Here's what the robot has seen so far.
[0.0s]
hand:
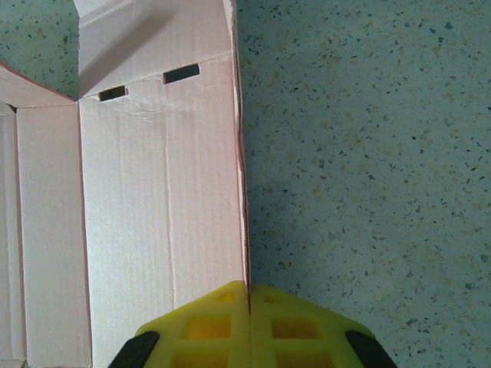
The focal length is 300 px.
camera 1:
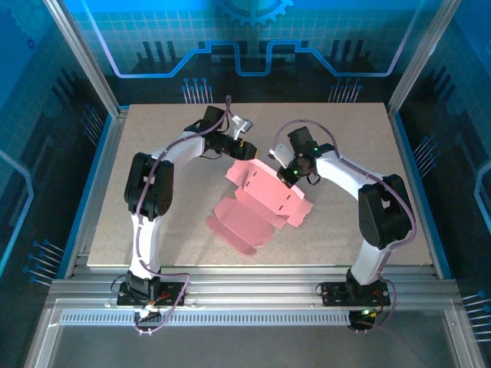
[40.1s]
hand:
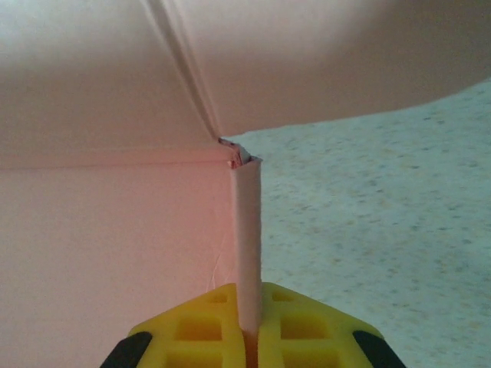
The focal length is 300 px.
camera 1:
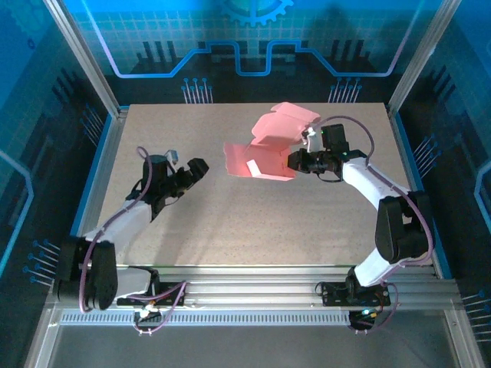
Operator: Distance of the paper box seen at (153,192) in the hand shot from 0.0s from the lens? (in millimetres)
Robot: Around 143 millimeters.
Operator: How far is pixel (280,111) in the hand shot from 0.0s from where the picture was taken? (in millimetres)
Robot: Close to 170 millimeters.
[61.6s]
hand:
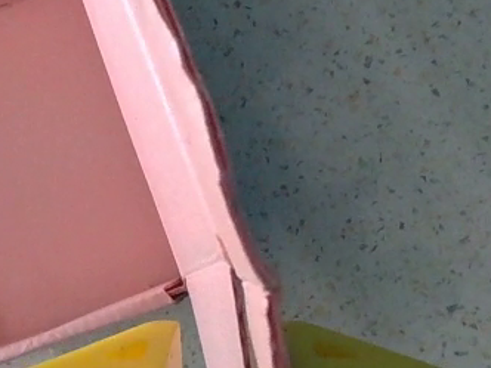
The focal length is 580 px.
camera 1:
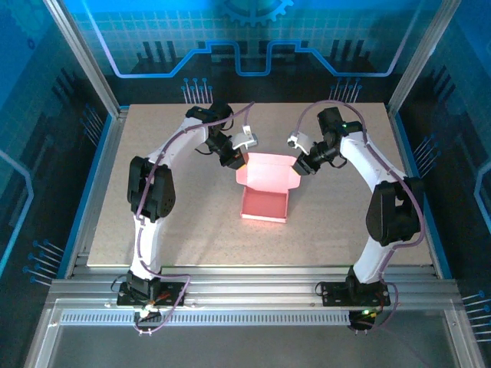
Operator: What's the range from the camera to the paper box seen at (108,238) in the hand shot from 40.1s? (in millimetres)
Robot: Maybe 111 millimeters.
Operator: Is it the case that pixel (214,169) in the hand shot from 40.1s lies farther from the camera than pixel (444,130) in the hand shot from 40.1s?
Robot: No
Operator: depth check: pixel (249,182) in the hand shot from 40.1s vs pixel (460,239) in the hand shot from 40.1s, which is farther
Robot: That's pixel (460,239) in the hand shot from 40.1s.
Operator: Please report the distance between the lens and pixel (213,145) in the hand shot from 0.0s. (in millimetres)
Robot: 134 millimeters, roughly.
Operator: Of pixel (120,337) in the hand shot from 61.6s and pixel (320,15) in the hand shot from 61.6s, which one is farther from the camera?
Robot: Pixel (320,15) in the hand shot from 61.6s is the more distant one.
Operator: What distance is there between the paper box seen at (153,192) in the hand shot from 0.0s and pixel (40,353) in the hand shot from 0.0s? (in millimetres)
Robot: Around 109 millimeters.
